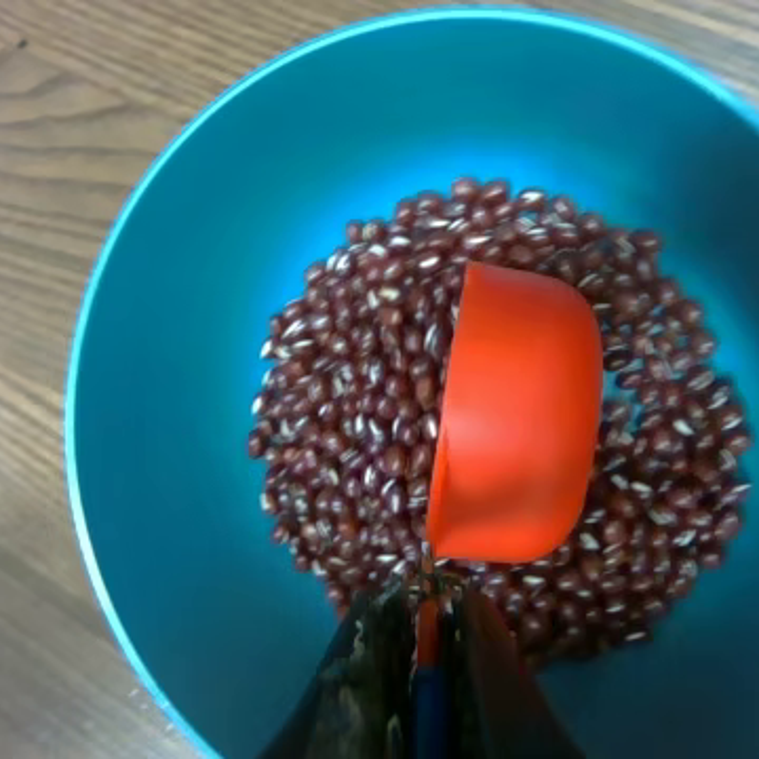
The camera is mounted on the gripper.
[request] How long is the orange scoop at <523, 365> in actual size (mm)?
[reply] 56
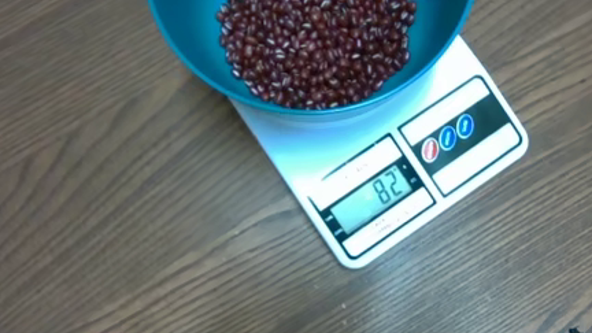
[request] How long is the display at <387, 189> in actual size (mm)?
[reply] 52
